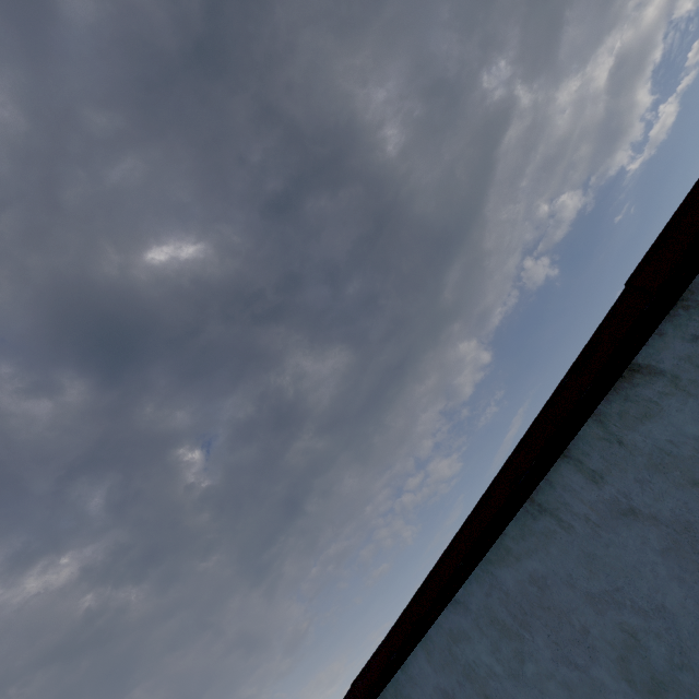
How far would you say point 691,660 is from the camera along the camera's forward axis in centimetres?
206

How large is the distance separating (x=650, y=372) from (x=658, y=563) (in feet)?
3.88

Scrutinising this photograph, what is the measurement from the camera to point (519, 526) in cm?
279

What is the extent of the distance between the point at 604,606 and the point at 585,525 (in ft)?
1.70

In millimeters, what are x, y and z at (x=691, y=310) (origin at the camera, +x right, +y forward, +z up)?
(2042, 2084, 231)

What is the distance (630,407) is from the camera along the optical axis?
229cm

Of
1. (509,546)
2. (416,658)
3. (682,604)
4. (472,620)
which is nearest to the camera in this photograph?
(682,604)

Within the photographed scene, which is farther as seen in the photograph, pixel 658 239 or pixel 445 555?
pixel 445 555

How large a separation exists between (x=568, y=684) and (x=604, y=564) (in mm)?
981

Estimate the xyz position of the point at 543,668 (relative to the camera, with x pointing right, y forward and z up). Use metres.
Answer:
(1.47, 2.65, -2.42)

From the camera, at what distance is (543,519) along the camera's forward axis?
8.73 feet

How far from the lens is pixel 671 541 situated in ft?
7.01

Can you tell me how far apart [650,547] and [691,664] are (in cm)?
64

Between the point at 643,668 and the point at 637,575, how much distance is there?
579mm

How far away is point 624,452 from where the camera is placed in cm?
231

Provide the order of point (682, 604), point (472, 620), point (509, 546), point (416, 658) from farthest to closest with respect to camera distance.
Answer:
point (416, 658), point (472, 620), point (509, 546), point (682, 604)

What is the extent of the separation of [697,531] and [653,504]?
0.22m

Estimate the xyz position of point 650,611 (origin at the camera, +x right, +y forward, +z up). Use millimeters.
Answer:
(1897, 2203, -1649)

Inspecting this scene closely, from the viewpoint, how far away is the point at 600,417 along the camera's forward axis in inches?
94.9

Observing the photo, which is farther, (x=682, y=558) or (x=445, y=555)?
(x=445, y=555)

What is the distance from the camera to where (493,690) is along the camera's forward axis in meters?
2.93

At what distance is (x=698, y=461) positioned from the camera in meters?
2.05

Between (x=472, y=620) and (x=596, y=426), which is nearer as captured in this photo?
(x=596, y=426)
